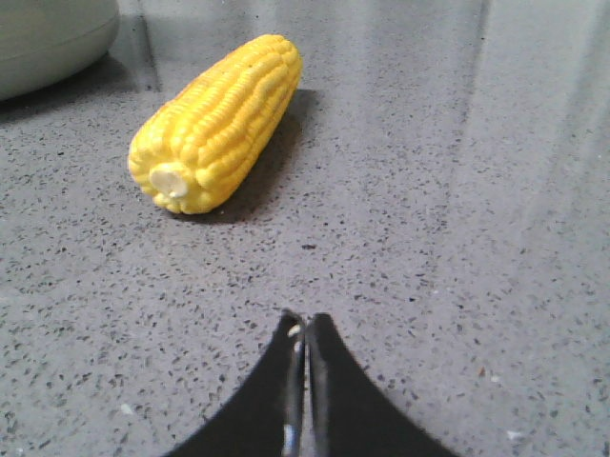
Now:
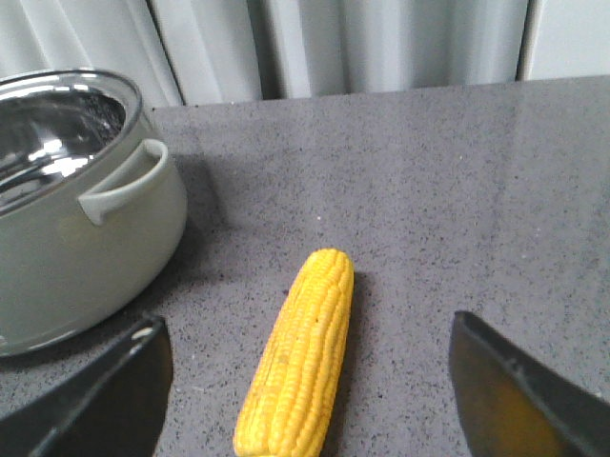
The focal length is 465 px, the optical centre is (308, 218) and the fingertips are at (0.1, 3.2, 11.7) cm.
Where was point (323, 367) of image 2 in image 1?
[252, 102]
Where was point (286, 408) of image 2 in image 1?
[199, 111]
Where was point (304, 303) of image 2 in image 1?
[238, 55]
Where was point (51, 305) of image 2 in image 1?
out of view
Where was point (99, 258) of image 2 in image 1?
out of view
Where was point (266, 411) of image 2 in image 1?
[173, 112]
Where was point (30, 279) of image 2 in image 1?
out of view
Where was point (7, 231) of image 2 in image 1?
out of view
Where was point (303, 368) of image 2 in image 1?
[227, 91]
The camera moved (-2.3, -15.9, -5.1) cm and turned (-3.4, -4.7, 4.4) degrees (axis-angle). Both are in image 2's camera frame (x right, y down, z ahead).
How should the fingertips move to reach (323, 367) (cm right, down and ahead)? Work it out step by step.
Same point in image 1: (252, 102)
Lens distortion: small
Corrected for the turn = (252, 102) rotated by (3.4, 4.7, -4.4) degrees = (280, 76)
Parallax in y = 76 − 367 = -291 px
Pixels from centre = 76 − 218 = -142 px
Depth = (focal length × move down − pixels from centre × move ahead) ÷ parallax = (465 × (-15.9) − (-142) × (-5.1)) ÷ (-291) = (-7393.5 − 724.2) ÷ (-291) = -8117.7 ÷ (-291) = 27.9 cm
Right of the camera = (x − centre x) × depth ÷ focal length = (323 − 308) × 27.9 ÷ 465 = 0.9 cm
Down from the camera = (y − centre y) × depth ÷ focal length = (367 − 218) × 27.9 ÷ 465 = 8.9 cm
From the fingertips = (right, down, depth) − fingertips = (0.9, 8.9, 27.9) − (0.1, 3.2, 11.7) = (0.8, 5.7, 16.2) cm
If I closed now, would that point be between the fingertips? no
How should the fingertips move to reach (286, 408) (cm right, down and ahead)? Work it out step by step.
Same point in image 1: (199, 111)
Lens distortion: small
Corrected for the turn = (199, 111) rotated by (3.4, 4.7, -4.4) degrees = (228, 91)
Parallax in y = 91 − 408 = -317 px
Pixels from centre = 91 − 218 = -127 px
Depth = (focal length × move down − pixels from centre × move ahead) ÷ parallax = (465 × (-15.9) − (-127) × (-5.1)) ÷ (-317) = (-7393.5 − 647.7) ÷ (-317) = -8041.2 ÷ (-317) = 25.4 cm
Right of the camera = (x − centre x) × depth ÷ focal length = (286 − 308) × 25.4 ÷ 465 = -1.2 cm
Down from the camera = (y − centre y) × depth ÷ focal length = (408 − 218) × 25.4 ÷ 465 = 10.4 cm
From the fingertips = (right, down, depth) − fingertips = (-1.2, 10.4, 25.4) − (0.1, 3.2, 11.7) = (-1.3, 7.2, 13.7) cm
If I closed now, would that point be between the fingertips? no
